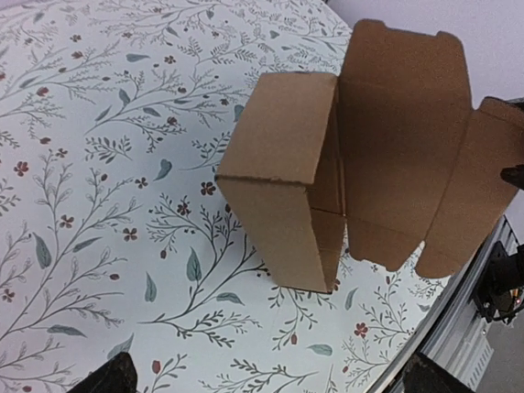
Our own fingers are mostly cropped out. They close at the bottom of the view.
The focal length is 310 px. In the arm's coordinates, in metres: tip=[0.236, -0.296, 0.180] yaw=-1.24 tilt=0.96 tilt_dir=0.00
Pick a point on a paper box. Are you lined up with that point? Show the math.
Paper box: at (380, 148)
Going straight down, the gripper lands at: (181, 361)
Error right in the image ≈ 0.102 m
Error up in the image ≈ 0.147 m
Image right, in the arm's axes = (cos(yaw), sin(yaw)) = (cos(-1.24), sin(-1.24)) = (0.325, -0.946)
Image up, in the arm's axes = (-sin(yaw), cos(yaw)) = (0.946, 0.325)
Move = error right · image right + error up · image up = 0.102 · (0.325, -0.946) + 0.147 · (0.946, 0.325) = (0.172, -0.049) m
Goal = tip + move = (0.236, -0.296) + (0.172, -0.049) = (0.408, -0.345) m
Distance to move = √(0.172² + (-0.049)²) = 0.179 m
Lined up (within 0.02 m)? 0.179 ≥ 0.02, so no
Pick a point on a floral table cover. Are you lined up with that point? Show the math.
Floral table cover: at (116, 249)
Going straight down, the gripper lands at: (181, 361)
Error right in the image ≈ -0.067 m
Error up in the image ≈ 0.091 m
Image right, in the arm's axes = (cos(yaw), sin(yaw)) = (cos(-1.24), sin(-1.24)) = (0.325, -0.946)
Image up, in the arm's axes = (-sin(yaw), cos(yaw)) = (0.946, 0.325)
Move = error right · image right + error up · image up = -0.067 · (0.325, -0.946) + 0.091 · (0.946, 0.325) = (0.064, 0.093) m
Goal = tip + move = (0.236, -0.296) + (0.064, 0.093) = (0.300, -0.203) m
Distance to move = √(0.064² + 0.093²) = 0.113 m
Lined up (within 0.02 m)? 0.113 ≥ 0.02, so no
